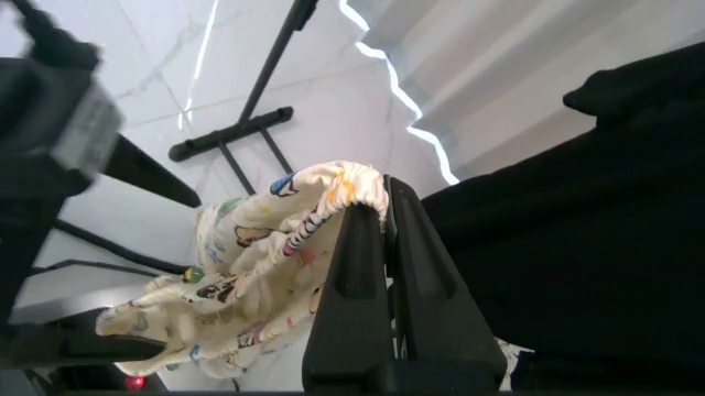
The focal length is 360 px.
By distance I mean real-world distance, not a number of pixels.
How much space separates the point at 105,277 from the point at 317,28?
1.114 m

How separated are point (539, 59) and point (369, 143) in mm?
587

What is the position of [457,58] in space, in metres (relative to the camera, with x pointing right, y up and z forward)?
(0.363, 0.472, 1.204)

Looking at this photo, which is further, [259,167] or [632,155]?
[259,167]

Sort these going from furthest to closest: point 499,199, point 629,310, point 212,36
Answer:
point 212,36 > point 499,199 > point 629,310

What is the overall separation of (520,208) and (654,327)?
0.767ft

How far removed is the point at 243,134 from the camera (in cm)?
105.4

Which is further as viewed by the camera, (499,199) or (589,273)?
(499,199)

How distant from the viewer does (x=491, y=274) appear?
1.860ft

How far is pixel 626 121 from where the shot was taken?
17.88 inches

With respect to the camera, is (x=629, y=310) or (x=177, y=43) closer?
(x=629, y=310)

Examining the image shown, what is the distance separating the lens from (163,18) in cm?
104.8

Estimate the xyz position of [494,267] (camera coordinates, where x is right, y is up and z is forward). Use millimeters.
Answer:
(228, -112, 566)

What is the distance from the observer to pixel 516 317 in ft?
1.665

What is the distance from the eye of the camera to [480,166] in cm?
129.9

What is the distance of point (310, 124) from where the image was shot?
47.31 inches

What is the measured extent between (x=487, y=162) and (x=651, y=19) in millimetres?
581

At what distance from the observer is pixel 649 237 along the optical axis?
398 millimetres

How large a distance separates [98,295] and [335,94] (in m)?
0.968

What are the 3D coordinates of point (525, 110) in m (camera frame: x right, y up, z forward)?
(0.545, 0.272, 1.103)

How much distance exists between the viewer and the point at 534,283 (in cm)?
49.8

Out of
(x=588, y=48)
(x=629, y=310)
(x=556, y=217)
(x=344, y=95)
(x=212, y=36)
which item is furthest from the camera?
(x=344, y=95)

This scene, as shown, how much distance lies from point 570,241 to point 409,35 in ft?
3.510
